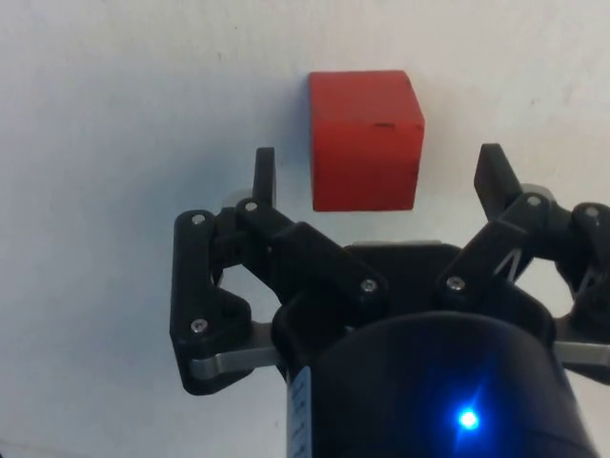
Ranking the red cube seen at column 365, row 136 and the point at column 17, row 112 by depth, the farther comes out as the point at column 17, row 112.
